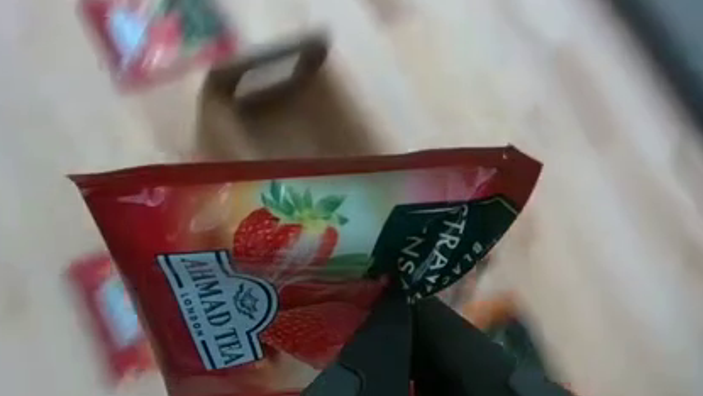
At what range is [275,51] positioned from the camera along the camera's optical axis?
284 millimetres

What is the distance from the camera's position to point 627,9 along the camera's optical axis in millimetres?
469

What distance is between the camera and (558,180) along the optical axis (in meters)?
0.389

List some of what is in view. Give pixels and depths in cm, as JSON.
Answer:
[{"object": "strawberry sachet", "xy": [270, 290], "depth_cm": 10.5}]

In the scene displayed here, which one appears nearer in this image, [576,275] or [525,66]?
[576,275]

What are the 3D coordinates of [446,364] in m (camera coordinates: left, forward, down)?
(-0.013, 0.076, 0.023)

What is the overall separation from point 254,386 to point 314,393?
0.059m

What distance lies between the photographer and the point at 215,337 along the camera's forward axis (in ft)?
0.362

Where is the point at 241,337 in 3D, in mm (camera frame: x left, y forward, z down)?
(22, 111, 29)

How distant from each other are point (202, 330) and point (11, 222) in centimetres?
22.0

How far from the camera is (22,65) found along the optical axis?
31.0 centimetres

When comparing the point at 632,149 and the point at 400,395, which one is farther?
the point at 632,149

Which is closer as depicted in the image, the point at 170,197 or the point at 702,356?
the point at 170,197

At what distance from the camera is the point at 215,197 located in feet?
0.307

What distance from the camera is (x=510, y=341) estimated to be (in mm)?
255

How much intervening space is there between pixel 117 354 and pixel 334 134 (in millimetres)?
173

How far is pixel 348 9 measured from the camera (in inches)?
15.47

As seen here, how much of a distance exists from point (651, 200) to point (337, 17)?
0.266 metres
